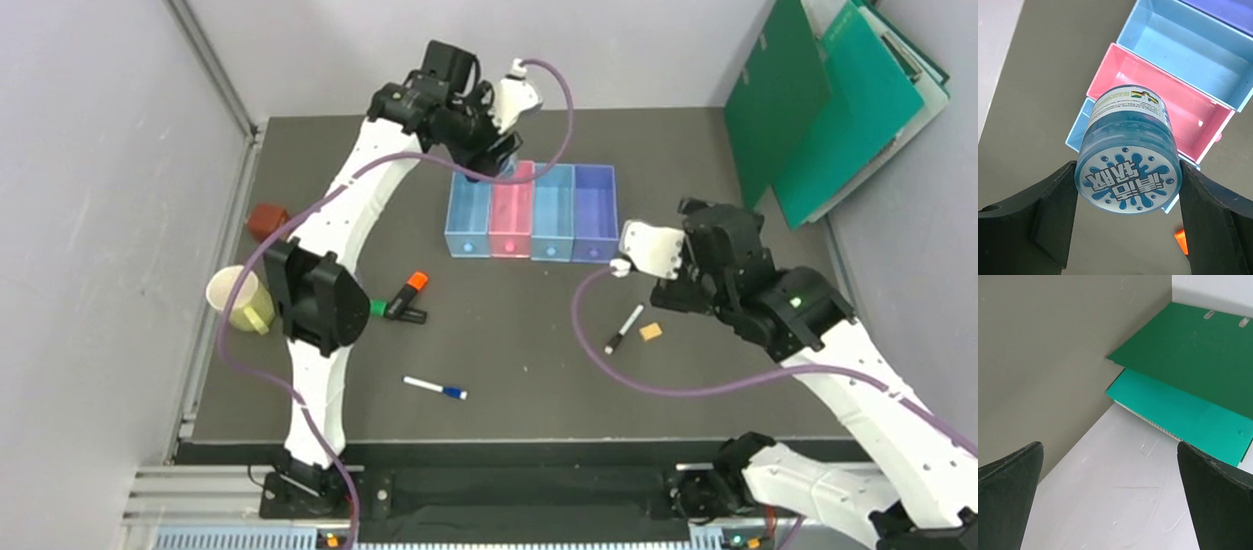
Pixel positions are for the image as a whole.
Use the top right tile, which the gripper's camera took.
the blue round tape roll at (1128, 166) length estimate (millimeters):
88
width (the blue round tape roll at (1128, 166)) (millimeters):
56
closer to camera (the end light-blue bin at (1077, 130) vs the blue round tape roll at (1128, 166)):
blue round tape roll
